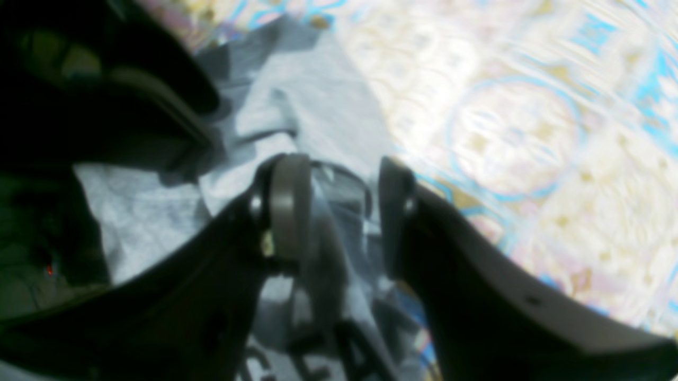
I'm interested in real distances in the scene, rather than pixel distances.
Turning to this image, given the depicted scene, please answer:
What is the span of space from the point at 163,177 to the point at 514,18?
0.240 meters

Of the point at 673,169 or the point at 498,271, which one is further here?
the point at 673,169

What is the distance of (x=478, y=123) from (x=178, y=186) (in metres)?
0.187

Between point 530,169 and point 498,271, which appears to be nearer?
point 498,271

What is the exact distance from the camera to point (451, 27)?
0.196 m

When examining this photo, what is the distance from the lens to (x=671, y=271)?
6.93 inches

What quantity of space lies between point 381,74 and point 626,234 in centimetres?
18.6

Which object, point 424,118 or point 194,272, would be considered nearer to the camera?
point 194,272

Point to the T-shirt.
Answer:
(318,106)

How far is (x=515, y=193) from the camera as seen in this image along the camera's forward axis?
0.615 ft

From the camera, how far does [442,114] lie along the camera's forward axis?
194 mm

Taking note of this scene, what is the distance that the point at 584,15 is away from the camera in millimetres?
189

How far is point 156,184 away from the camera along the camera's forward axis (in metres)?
0.157

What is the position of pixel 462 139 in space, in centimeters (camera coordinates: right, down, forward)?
(8.1, -3.4, 19.2)

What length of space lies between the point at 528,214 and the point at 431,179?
2.56 inches

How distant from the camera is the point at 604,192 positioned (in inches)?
7.19

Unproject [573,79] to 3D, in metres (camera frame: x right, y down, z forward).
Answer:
(0.153, -0.073, 0.188)

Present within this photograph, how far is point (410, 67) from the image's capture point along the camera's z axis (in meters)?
0.197
